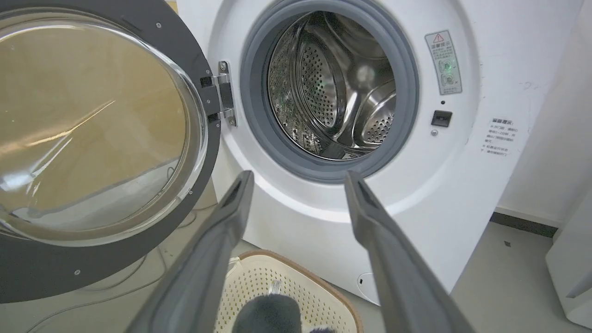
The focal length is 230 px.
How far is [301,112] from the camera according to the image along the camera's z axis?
2.460 feet

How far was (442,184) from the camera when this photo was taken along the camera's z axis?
33.5 centimetres

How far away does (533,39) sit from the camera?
223 mm

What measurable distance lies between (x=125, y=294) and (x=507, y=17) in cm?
91.7

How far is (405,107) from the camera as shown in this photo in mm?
327

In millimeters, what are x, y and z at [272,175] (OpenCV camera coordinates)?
(-54, 23, 535)

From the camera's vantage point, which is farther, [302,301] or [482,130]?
[302,301]

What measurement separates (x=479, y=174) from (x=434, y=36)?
0.626 ft

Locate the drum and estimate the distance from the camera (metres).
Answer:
(329, 87), 0.746 metres

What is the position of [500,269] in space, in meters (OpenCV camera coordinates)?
(0.585, 0.299, 0.626)

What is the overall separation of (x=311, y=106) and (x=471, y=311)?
2.338 ft

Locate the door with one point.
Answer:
(93, 273)

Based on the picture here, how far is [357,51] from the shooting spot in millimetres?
673

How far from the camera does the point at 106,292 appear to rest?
59.3cm

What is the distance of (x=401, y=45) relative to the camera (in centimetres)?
30.0

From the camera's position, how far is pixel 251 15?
15.54 inches

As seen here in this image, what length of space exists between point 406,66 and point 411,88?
3.0 centimetres

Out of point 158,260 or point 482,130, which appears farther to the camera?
point 158,260

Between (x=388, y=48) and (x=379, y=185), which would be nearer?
(x=388, y=48)
